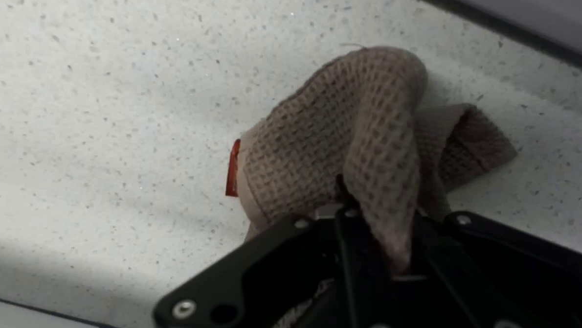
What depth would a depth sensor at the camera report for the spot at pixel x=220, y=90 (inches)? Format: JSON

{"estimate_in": 7.3}

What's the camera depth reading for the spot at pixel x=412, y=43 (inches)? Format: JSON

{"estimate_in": 6.4}

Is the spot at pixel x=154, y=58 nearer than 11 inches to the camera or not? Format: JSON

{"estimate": true}

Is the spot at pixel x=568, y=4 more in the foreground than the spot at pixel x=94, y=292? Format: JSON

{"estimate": true}

